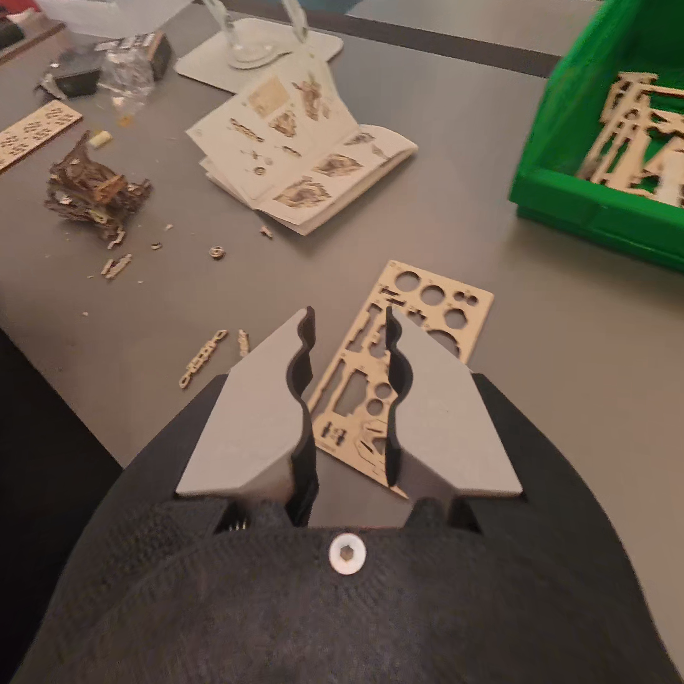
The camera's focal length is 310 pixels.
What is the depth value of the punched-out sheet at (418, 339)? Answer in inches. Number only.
4.2
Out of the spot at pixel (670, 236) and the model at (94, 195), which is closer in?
spot at pixel (670, 236)
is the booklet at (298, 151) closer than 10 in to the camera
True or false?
False.
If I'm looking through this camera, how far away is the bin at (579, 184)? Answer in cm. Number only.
21.4
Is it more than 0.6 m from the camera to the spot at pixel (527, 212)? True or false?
False.
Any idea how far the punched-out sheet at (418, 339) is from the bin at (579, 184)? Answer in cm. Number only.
20.9
